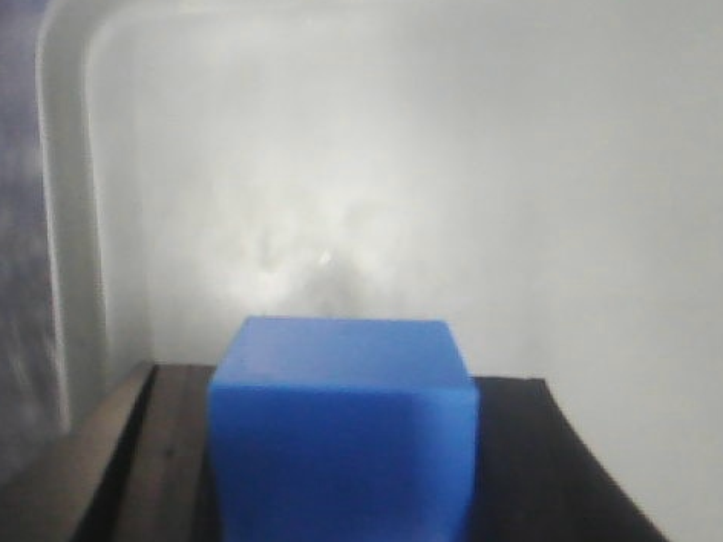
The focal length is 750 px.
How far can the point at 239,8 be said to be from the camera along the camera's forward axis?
21.8cm

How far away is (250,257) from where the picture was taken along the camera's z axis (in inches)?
8.58

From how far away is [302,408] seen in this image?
0.303 ft

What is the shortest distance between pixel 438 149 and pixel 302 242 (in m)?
0.049

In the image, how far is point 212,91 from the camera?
21.8 cm

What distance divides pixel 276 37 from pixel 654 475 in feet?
0.564

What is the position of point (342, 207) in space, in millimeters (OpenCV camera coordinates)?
(-6, -19, 222)

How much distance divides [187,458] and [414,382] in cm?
2.9

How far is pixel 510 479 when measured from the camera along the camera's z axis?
0.090 m

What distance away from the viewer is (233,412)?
0.305 feet

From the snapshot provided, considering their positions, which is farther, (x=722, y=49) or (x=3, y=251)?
(x=722, y=49)

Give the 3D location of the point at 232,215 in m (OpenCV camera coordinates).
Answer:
(-0.038, -0.016, 0.218)

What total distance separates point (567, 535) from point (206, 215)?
158mm

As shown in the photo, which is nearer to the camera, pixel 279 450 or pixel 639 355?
pixel 279 450

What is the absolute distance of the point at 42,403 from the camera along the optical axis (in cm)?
21.3

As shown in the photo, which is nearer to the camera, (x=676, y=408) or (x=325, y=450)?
(x=325, y=450)

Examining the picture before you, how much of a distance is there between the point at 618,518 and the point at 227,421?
46 mm

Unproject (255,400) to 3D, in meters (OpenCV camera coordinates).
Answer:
(-0.013, 0.016, 0.092)

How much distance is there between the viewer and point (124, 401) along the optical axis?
0.102 meters

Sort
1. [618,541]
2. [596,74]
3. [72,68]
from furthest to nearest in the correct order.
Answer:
1. [596,74]
2. [72,68]
3. [618,541]

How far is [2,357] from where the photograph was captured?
213 mm

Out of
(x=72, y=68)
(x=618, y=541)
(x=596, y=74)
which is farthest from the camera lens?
(x=596, y=74)

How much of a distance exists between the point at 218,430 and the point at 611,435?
16.8 centimetres
